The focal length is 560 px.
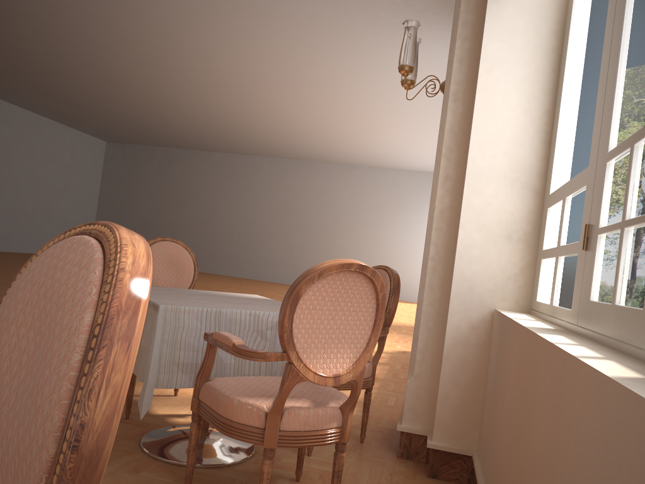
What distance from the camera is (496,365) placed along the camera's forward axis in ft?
7.16

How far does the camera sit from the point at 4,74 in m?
12.1

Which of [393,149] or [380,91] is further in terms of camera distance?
[393,149]

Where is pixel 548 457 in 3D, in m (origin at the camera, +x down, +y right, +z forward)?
(0.43, 0.46, 1.14)

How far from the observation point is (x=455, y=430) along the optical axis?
252cm

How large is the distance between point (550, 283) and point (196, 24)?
283 inches

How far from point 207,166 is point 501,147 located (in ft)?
55.1

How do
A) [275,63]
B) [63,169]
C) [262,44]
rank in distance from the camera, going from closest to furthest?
[262,44] → [275,63] → [63,169]

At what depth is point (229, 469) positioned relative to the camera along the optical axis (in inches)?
91.6

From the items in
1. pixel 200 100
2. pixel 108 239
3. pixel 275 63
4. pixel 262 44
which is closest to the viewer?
pixel 108 239

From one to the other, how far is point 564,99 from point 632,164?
115 cm

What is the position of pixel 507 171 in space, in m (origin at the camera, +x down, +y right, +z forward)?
(-0.35, 0.84, 2.52)

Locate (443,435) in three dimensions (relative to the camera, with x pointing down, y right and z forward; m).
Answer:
(0.85, 0.55, 2.53)

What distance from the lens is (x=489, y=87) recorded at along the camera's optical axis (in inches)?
101

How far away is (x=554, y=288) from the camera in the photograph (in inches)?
79.8

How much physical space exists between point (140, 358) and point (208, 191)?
1676cm

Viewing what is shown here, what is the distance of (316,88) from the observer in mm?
10183

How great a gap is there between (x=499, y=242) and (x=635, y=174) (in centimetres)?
121

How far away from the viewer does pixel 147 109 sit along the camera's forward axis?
44.8 feet

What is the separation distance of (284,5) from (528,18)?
505 centimetres

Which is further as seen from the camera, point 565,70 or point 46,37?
point 46,37

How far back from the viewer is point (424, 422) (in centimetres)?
272

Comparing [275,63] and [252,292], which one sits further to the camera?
[252,292]
